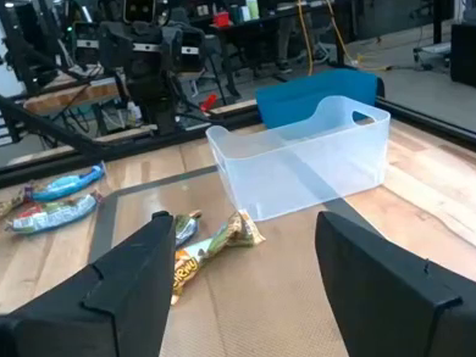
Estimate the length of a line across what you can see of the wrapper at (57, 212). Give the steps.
Physical span ≈ 11.3 cm
Opposite edges: (9, 224), (97, 204)
Span in pixels = √((97 − 9)² + (224 − 204)²) = 90 px
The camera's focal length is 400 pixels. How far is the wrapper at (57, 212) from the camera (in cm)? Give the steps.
Distance = focal length × physical span ÷ span in pixels = 400 × 11.3 ÷ 90 = 50.2 cm
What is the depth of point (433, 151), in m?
0.515
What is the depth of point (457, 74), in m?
3.382
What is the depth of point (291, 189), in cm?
44.3
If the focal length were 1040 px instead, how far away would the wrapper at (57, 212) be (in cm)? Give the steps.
Distance = focal length × physical span ÷ span in pixels = 1040 × 11.3 ÷ 90 = 130.6 cm
